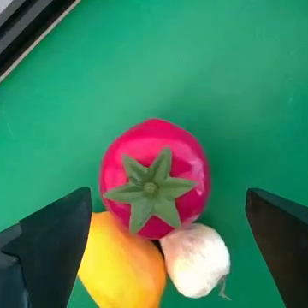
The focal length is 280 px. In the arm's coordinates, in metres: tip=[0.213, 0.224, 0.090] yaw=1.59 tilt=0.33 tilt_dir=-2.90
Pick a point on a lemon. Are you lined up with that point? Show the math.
Lemon: at (121, 262)
Spot straight below the gripper: (170, 194)
Gap right in the picture ≈ -0.029 m
Gap up in the picture ≈ -0.045 m
Picture right, in the arm's axes = (cos(yaw), sin(yaw)) = (cos(1.59), sin(1.59)) = (-0.019, 1.000)
Picture up, in the arm's axes = (-sin(yaw), cos(yaw)) = (-1.000, -0.019)
Move = gap right × picture right + gap up × picture up = -0.029 × (-0.019, 1.000) + (-0.045) × (-1.000, -0.019) = (0.046, -0.028) m
New position = tip + move = (0.213, 0.224) + (0.046, -0.028) = (0.259, 0.196) m
Length of the move = √(0.046² + (-0.028)²) = 0.054 m
Lined up (within 0.02 m)? 0.054 ≥ 0.02, so no
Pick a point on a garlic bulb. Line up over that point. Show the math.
Garlic bulb: at (197, 258)
Spot straight below the gripper: (170, 194)
Gap right in the picture ≈ 0.016 m
Gap up in the picture ≈ -0.044 m
Picture right, in the arm's axes = (cos(yaw), sin(yaw)) = (cos(1.59), sin(1.59)) = (-0.019, 1.000)
Picture up, in the arm's axes = (-sin(yaw), cos(yaw)) = (-1.000, -0.019)
Move = gap right × picture right + gap up × picture up = 0.016 × (-0.019, 1.000) + (-0.044) × (-1.000, -0.019) = (0.044, 0.017) m
New position = tip + move = (0.213, 0.224) + (0.044, 0.017) = (0.257, 0.241) m
Length of the move = √(0.044² + 0.017²) = 0.047 m
Already lined up (within 0.02 m)? 0.047 ≥ 0.02, so no
